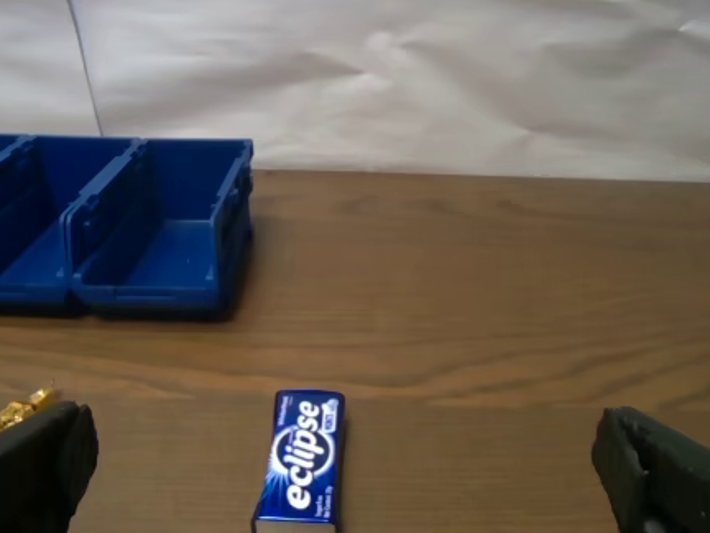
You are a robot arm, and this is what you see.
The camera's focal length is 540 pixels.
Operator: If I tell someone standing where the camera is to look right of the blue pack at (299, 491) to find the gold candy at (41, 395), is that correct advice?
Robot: No
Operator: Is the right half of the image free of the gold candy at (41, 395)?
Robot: Yes
